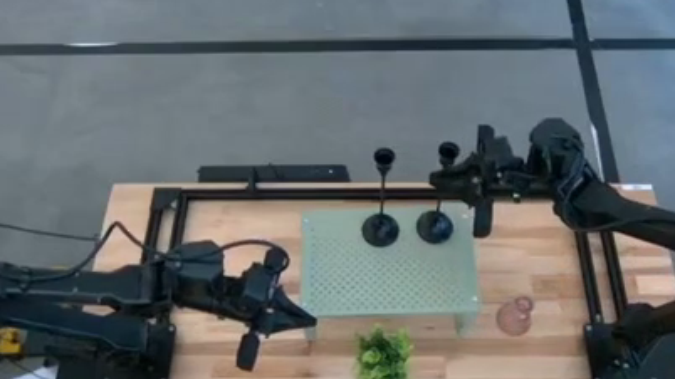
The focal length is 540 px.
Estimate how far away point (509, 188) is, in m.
0.842
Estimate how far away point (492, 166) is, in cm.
80.0
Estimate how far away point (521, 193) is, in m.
0.845
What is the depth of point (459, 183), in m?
0.857
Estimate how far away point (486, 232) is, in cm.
83.5
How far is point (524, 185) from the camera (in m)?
0.835
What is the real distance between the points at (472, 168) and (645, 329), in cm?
39.1
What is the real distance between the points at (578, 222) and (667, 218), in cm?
12.0
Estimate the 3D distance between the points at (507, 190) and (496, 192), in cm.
1.8
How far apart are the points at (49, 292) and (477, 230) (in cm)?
62.5
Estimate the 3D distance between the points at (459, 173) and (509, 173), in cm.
11.1
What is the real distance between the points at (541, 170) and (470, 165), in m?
0.113
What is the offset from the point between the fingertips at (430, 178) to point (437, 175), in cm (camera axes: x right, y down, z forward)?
1.0, -0.5, -0.5
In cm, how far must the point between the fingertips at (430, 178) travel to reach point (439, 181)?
2.0
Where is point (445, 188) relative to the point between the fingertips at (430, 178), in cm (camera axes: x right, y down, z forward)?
2.4, 1.8, -0.7
